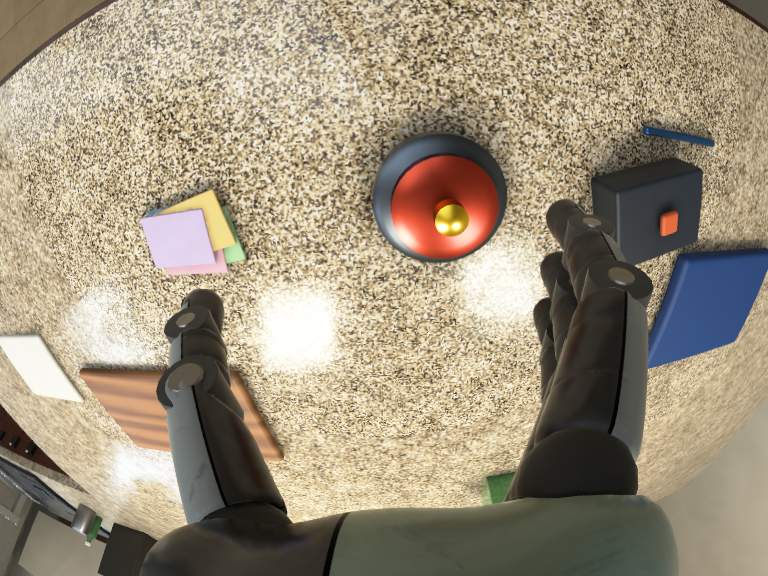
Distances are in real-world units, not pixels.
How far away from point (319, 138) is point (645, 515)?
1.015ft

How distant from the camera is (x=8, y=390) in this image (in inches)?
20.06

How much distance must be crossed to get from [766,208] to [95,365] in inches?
44.69

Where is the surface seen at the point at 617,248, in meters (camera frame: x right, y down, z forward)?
(0.067, -0.011, 0.083)

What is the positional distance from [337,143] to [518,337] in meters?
0.305

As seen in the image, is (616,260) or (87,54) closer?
(616,260)

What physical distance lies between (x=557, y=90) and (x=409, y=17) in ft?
0.480

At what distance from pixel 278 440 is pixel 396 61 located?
547mm

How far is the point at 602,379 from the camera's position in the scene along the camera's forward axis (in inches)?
1.80

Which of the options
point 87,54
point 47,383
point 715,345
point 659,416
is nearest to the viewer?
point 87,54

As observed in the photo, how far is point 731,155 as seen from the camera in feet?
0.870

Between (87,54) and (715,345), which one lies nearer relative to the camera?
(87,54)

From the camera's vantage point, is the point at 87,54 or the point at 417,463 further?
the point at 417,463

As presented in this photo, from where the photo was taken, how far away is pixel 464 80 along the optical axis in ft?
0.830

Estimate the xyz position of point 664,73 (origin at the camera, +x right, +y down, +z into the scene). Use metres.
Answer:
(0.294, -0.225, 0.228)

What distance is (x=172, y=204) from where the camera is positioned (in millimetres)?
302

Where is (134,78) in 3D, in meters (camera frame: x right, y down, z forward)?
(-0.239, -0.201, 0.229)

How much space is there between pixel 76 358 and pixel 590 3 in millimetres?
847

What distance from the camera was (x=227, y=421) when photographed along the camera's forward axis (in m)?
0.075

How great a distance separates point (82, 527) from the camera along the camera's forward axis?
0.888 metres

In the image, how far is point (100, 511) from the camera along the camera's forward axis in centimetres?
97.7

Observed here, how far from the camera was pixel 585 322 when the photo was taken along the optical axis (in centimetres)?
6.1

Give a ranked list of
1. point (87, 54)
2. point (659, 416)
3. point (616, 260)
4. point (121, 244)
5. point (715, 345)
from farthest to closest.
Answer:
point (659, 416) → point (715, 345) → point (121, 244) → point (87, 54) → point (616, 260)
